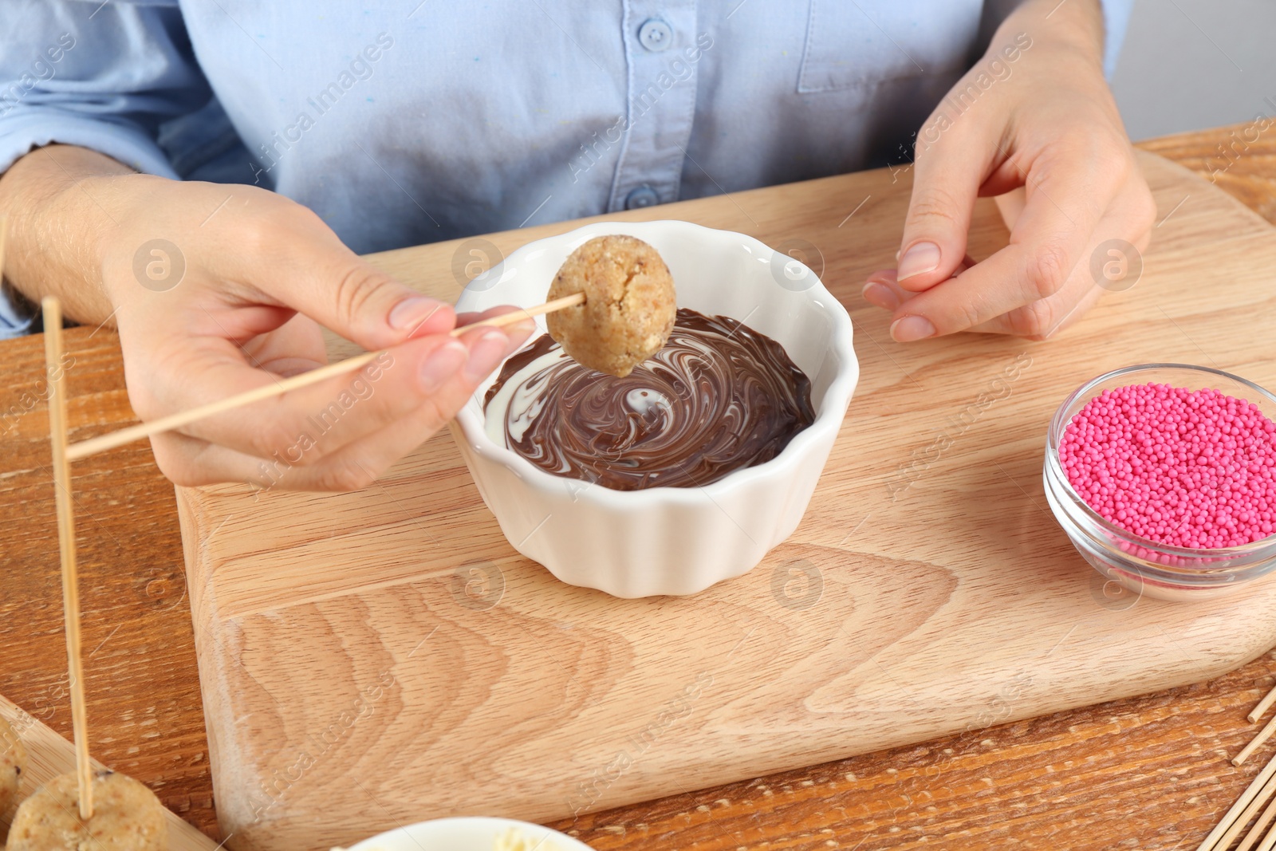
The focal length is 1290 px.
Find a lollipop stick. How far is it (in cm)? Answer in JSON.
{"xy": [65, 541], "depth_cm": 27.6}
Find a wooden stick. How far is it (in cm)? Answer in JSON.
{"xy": [285, 388], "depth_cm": 28.8}
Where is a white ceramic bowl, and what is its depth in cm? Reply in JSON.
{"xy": [670, 516], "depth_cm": 33.6}
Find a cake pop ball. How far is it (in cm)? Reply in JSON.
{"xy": [614, 304], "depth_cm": 33.6}
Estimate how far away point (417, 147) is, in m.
0.495
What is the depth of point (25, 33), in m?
0.459
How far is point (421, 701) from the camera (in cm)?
35.2
